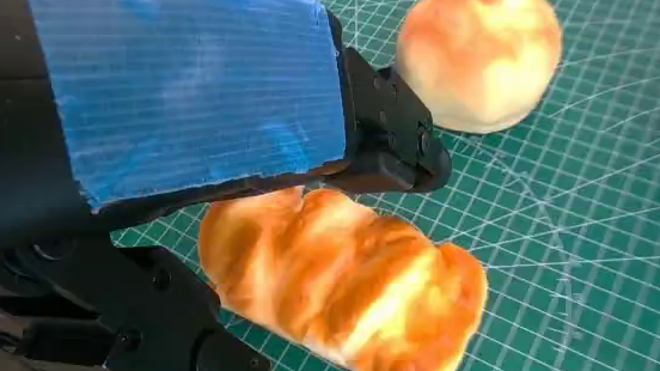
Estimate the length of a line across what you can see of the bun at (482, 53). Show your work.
Physical span ≈ 7.4 cm
Opposite edges: (396, 53), (561, 53)
Span in the image = 561 - 396 = 165 px
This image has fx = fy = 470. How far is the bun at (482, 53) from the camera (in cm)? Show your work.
Depth = focal length × physical span / span in the image = 470 × 7.4 / 165 = 21.1 cm
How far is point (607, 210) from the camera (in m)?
0.202
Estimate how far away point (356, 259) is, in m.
0.160
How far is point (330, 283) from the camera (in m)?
0.158
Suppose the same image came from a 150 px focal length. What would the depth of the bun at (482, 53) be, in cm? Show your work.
Depth = focal length × physical span / span in the image = 150 × 7.4 / 165 = 6.7 cm
